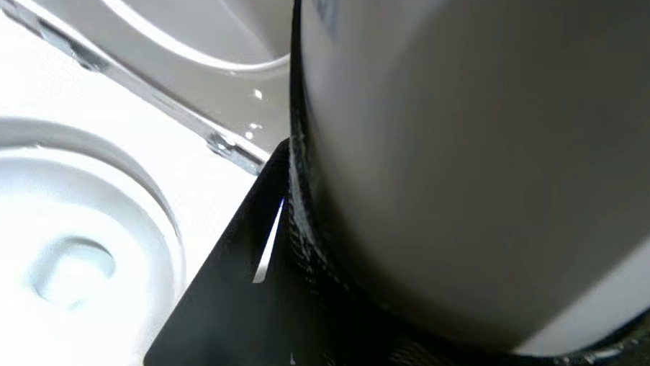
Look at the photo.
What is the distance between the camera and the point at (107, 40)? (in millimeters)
397
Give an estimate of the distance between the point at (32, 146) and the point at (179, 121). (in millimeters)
150
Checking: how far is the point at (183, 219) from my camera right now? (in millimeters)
432
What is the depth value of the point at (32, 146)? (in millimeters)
471
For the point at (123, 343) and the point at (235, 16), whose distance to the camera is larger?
point at (123, 343)
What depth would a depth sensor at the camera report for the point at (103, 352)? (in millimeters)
496
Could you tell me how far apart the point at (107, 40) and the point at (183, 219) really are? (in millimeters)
165
